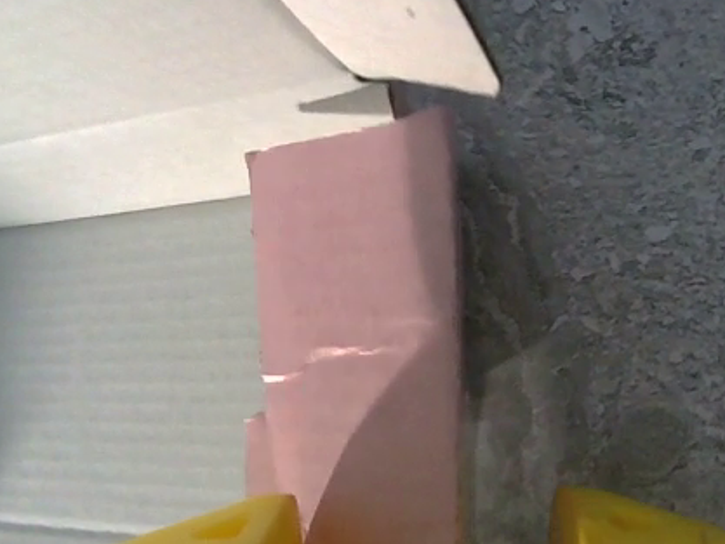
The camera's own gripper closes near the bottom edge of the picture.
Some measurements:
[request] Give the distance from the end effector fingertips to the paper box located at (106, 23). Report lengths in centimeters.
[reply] approximately 7.5 centimetres
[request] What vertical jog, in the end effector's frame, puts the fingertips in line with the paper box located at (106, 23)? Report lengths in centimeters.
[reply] 6.4 centimetres up
